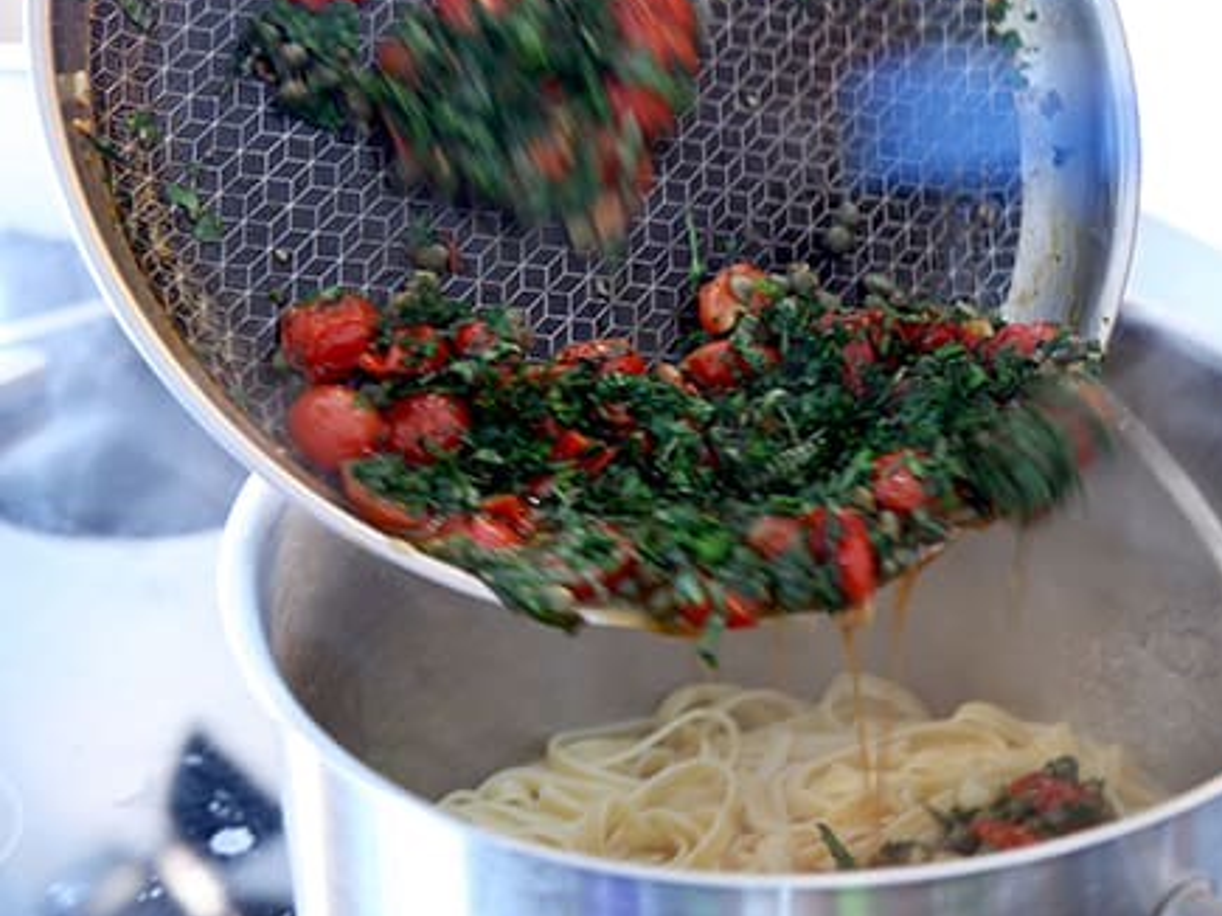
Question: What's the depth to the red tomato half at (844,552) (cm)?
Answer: 61.6

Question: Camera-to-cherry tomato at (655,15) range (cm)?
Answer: 66.7

